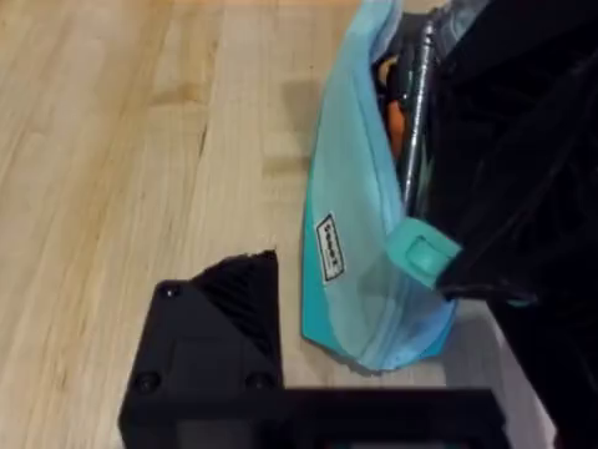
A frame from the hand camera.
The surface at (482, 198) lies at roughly 138mm from the camera.
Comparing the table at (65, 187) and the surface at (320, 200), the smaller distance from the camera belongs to the surface at (320, 200).
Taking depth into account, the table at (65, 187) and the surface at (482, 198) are 273mm apart.
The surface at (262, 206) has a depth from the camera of 296mm.
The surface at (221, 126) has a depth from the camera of 328mm.
